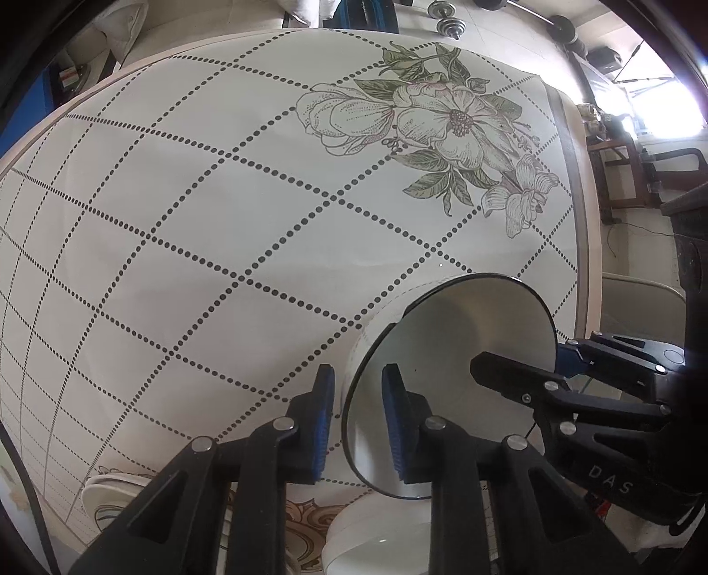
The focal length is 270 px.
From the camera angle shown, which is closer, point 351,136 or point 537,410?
point 537,410

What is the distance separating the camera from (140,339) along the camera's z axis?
0.406ft

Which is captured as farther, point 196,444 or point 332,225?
point 332,225

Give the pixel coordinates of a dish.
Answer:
(110, 491)

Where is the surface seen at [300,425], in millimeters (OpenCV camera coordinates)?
(-18, 40, 79)

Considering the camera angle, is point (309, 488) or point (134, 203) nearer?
point (134, 203)

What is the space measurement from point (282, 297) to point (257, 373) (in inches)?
1.83

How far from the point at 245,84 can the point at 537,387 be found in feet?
0.724

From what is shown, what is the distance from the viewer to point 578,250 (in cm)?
18.1

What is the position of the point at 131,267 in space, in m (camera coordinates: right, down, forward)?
(-0.130, -0.019, 0.116)

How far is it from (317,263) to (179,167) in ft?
0.322

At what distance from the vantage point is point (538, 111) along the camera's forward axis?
0.151 metres

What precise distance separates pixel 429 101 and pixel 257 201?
12.4 cm

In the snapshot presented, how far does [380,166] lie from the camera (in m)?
0.137

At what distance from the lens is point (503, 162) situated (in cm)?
15.2

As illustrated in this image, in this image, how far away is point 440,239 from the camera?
5.95 inches

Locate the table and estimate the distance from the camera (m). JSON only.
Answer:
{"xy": [199, 247], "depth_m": 0.124}

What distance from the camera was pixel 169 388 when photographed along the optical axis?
0.132 meters

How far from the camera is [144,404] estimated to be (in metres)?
0.129
